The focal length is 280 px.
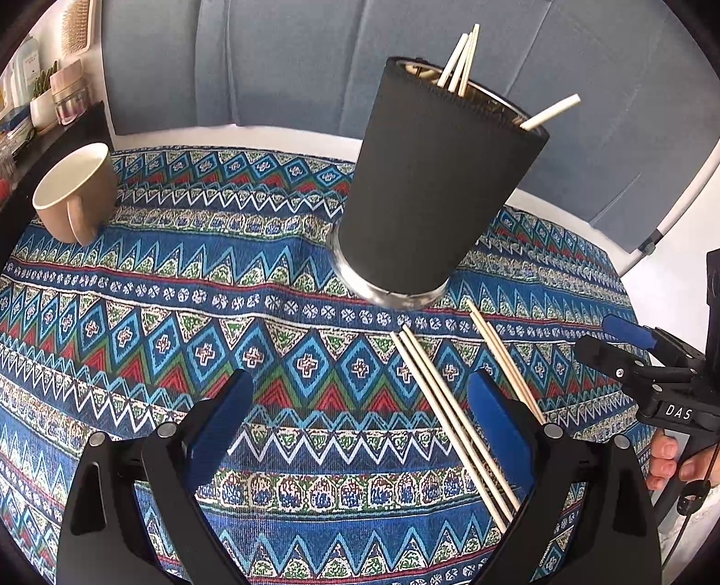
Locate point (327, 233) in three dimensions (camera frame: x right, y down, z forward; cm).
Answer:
(-3.0, -5.4, 25.4)

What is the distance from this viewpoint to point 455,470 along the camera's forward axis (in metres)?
0.166

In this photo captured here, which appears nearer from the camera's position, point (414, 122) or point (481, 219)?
point (414, 122)

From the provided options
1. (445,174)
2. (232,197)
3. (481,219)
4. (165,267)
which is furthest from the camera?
(232,197)

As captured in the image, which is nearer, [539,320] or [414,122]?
[414,122]

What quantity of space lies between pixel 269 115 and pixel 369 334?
0.316 m

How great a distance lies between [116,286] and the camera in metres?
0.170

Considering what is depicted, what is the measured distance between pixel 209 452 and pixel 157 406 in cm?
11.4

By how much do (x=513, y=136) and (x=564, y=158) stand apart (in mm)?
374

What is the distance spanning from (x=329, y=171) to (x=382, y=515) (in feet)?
1.090

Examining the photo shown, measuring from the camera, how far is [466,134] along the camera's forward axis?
0.110 m

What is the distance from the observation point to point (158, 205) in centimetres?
22.4

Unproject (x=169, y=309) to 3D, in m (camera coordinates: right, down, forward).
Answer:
(-0.143, 0.012, 0.177)

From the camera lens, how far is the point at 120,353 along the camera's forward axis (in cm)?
14.6

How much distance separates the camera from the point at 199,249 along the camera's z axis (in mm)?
211

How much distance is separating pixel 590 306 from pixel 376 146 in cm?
38.3

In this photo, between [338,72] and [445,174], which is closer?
[445,174]

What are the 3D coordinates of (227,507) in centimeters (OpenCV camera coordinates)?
(-8.0, 13.0, 11.9)

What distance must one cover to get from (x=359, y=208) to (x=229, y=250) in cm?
11.6

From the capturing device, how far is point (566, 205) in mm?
418

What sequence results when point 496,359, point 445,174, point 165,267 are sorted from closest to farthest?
point 445,174, point 165,267, point 496,359

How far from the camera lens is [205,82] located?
0.821ft

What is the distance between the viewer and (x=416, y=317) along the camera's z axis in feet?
0.745
